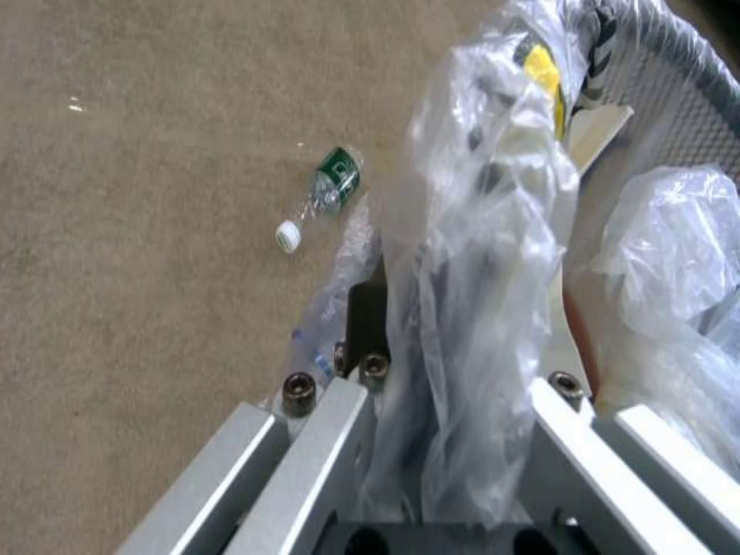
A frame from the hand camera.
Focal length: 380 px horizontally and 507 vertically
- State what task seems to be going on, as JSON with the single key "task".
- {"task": "handling a clear plastic bag with a gripper"}
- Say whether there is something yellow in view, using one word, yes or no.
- Yes
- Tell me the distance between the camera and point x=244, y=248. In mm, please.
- The camera is 505 millimetres from point x=244, y=248.
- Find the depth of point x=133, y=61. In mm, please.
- Looks like 532 millimetres.
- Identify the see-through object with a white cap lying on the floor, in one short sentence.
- It is a clear plastic bottle.
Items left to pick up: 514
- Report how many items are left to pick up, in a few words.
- 514 items left
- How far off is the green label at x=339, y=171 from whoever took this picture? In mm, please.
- Its depth is about 566 millimetres.
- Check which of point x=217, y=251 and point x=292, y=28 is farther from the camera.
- Point x=292, y=28 is farther.
